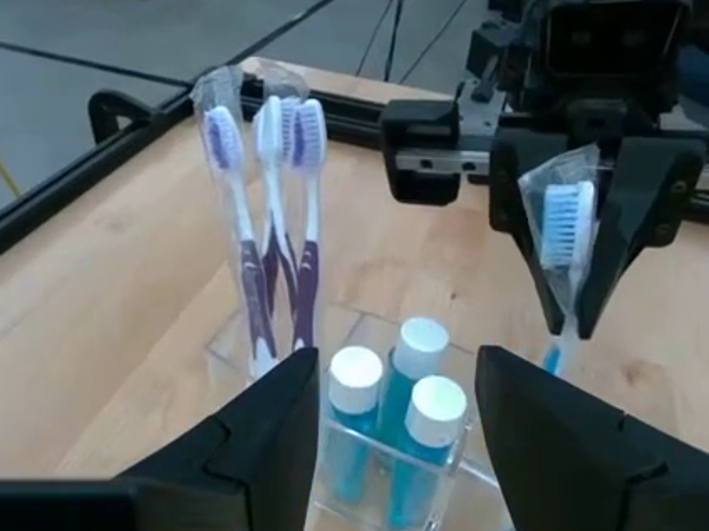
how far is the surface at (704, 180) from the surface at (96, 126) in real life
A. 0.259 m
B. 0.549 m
B.
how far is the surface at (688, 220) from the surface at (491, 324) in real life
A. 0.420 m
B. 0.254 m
B.
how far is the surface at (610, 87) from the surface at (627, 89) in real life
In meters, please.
0.007 m
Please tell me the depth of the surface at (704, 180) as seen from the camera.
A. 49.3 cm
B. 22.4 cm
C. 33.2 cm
B.
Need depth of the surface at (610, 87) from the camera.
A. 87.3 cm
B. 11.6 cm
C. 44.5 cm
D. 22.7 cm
D.
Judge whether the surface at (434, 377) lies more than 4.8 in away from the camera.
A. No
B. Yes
B.
